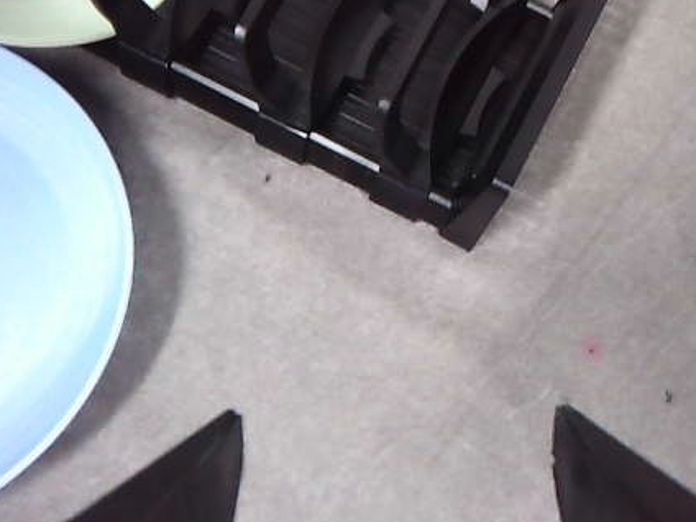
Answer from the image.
depth of the spot at pixel (273, 327) ... 31.1 centimetres
viewer distance to the spot at pixel (519, 368) ... 30.9 centimetres
the spot at pixel (324, 104) z distance from camera ... 31.0 centimetres
sensor-to-spot at pixel (627, 194) distance ... 32.8 centimetres
estimated depth of the spot at pixel (212, 220) ... 32.1 centimetres
